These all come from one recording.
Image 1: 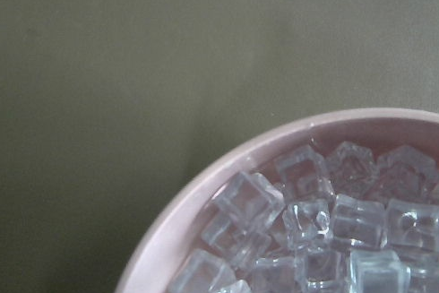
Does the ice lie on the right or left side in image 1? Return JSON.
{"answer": "right"}
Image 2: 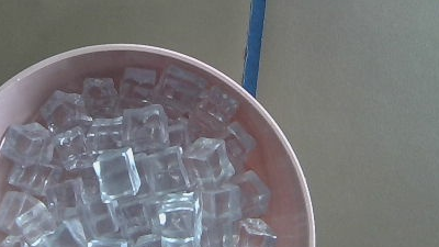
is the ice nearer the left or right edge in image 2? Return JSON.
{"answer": "left"}
